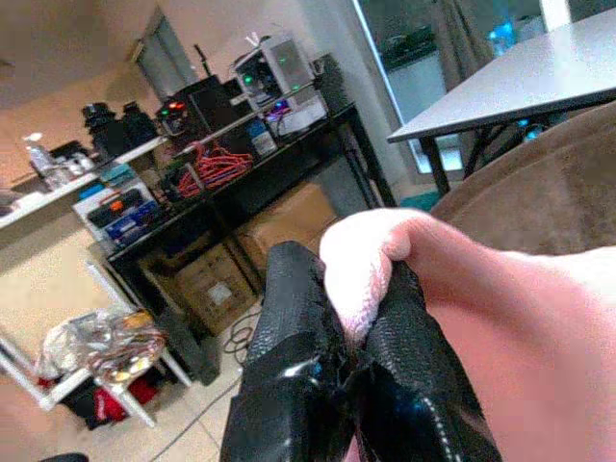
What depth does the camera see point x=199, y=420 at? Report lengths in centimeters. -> Somewhere near 140.6 centimeters.
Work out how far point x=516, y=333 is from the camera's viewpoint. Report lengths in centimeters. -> Looks like 10.7 centimeters.
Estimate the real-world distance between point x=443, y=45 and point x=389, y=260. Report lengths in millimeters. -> ~1697 millimeters
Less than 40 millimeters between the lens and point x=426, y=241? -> no
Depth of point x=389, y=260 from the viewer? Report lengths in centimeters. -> About 7.5 centimeters.
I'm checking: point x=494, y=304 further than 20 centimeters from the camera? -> no
